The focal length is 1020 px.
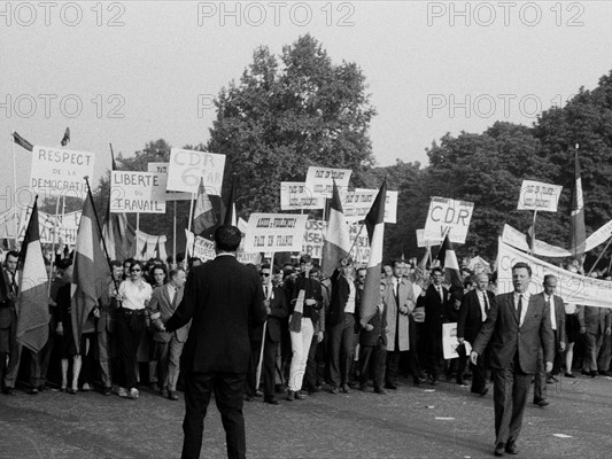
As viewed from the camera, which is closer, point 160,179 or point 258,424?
point 258,424

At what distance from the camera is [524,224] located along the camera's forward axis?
56.5 metres

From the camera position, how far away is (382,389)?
16.1 metres

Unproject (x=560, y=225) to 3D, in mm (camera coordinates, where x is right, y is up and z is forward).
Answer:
(13321, 210, 53323)

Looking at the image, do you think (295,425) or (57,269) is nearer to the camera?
(295,425)

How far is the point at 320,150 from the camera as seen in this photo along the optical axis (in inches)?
2262

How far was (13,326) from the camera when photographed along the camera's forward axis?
14.5 metres

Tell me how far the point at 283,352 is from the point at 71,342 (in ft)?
10.3

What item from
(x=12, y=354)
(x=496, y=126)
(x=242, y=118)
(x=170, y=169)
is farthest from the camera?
(x=496, y=126)

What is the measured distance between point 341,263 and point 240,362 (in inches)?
304

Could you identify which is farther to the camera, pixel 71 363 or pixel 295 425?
pixel 71 363

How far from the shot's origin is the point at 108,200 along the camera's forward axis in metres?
22.0

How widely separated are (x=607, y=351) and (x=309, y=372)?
25.1ft

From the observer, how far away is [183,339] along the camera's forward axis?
14468 millimetres

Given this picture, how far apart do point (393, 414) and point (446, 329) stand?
11.0 ft

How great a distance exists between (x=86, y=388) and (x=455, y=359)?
7.02m

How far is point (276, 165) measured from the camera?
5454 centimetres

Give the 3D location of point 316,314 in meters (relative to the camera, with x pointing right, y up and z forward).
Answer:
(0.15, -1.25, 14.98)

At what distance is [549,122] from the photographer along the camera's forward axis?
5701cm

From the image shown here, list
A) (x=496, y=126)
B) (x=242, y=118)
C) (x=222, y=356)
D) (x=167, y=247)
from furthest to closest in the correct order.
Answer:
(x=496, y=126), (x=242, y=118), (x=167, y=247), (x=222, y=356)

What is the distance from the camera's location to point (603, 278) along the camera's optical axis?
20.4 meters

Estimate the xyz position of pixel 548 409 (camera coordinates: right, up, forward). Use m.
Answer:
(3.51, -2.61, 14.80)

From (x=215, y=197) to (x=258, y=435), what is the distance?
1383 cm
